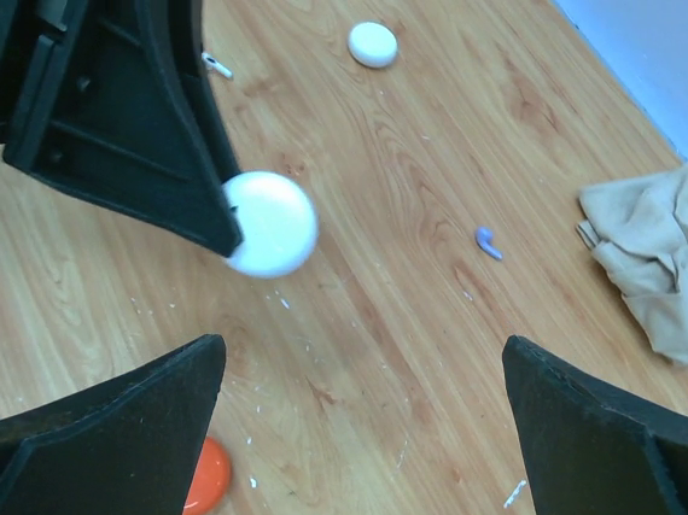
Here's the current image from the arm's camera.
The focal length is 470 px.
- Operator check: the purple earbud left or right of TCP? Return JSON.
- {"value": "right"}
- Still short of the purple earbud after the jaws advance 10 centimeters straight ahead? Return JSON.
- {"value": true}
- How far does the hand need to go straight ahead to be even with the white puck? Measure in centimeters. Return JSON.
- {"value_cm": 40}
